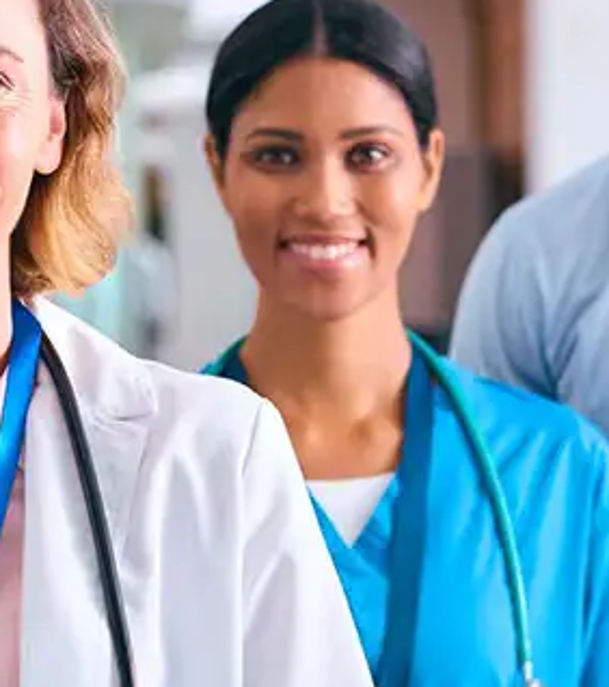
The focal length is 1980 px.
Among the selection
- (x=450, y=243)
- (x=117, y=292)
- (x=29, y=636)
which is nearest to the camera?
(x=29, y=636)

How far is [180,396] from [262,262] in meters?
0.60

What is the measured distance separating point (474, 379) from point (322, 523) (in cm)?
24

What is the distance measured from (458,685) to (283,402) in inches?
13.2

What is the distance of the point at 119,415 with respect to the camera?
134cm

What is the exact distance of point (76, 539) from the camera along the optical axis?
1.28 metres

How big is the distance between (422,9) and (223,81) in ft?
7.60

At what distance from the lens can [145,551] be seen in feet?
4.18

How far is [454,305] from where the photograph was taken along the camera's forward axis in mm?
2384

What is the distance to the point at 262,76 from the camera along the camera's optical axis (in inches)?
76.1

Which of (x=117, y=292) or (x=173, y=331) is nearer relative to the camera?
(x=173, y=331)

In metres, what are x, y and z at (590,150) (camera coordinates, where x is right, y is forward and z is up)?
(0.80, 5.56, 0.54)

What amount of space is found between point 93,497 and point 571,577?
0.72 m

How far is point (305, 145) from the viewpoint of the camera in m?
1.91

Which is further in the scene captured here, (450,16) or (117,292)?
(450,16)

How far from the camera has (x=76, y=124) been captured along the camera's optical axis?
4.75ft

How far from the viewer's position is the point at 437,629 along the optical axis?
1776 millimetres

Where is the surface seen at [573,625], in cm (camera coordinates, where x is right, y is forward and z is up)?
(25, 187, -27)

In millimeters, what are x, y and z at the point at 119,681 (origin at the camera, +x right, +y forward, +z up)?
(-116, 1234, -211)

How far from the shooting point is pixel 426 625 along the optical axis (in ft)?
5.82

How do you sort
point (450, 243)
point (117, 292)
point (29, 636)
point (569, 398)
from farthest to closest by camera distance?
point (117, 292), point (450, 243), point (569, 398), point (29, 636)

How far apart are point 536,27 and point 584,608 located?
12.0 feet
